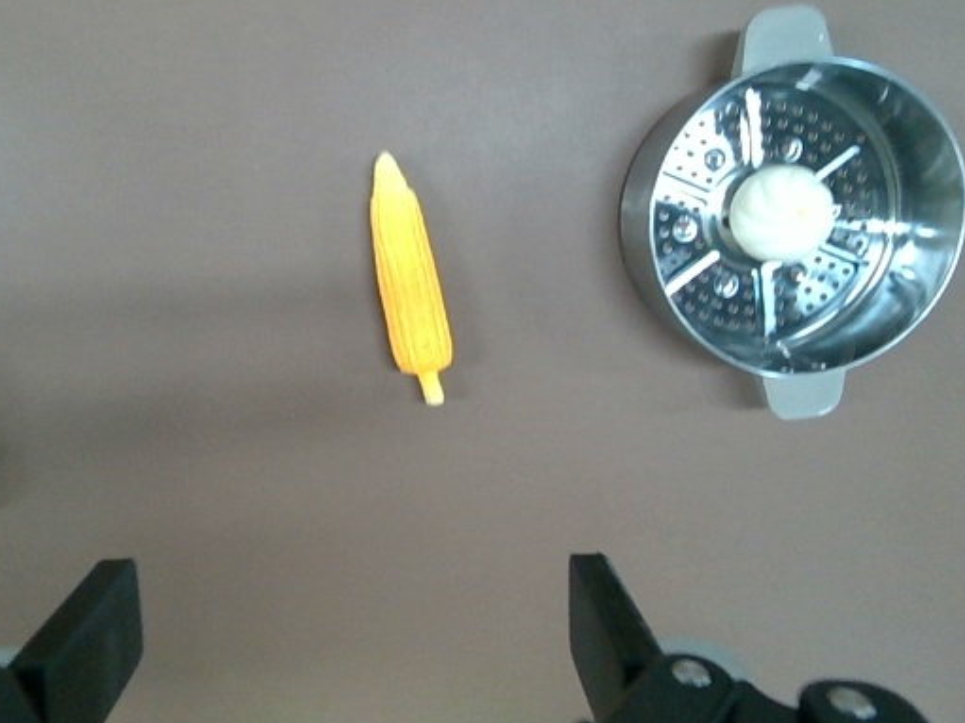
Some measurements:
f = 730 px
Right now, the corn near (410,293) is 0.43 metres from the gripper tips.
